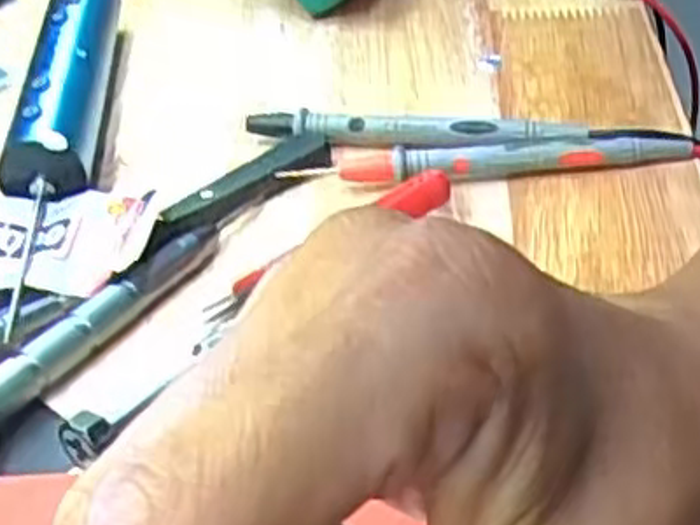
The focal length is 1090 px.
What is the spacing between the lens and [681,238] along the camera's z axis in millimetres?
356

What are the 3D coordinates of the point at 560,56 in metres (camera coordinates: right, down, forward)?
(0.090, -0.088, 0.462)

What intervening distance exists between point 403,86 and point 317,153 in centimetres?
11.6

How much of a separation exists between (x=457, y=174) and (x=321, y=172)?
0.048 m

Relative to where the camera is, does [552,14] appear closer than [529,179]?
No

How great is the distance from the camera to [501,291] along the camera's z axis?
13.1 cm

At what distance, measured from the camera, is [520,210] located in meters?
0.379

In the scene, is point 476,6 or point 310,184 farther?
point 476,6

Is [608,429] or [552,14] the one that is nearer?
[608,429]

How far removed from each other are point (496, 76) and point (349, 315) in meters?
0.338

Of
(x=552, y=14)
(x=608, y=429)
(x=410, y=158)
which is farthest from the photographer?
(x=552, y=14)

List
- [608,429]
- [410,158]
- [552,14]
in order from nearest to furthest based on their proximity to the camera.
[608,429] → [410,158] → [552,14]

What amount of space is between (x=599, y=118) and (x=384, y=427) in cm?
32.2

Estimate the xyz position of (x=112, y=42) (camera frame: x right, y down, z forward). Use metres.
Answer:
(-0.098, -0.091, 0.474)

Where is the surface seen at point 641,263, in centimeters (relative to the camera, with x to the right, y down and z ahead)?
(9.5, 0.0, 34.9)

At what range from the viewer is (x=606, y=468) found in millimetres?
144

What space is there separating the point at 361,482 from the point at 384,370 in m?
0.013

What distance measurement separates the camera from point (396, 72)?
494 mm

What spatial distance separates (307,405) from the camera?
0.398 feet

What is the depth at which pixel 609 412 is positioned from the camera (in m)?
0.145

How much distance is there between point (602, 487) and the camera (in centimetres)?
14.4

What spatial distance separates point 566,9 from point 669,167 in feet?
0.467

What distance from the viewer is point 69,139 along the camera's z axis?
38.8 cm
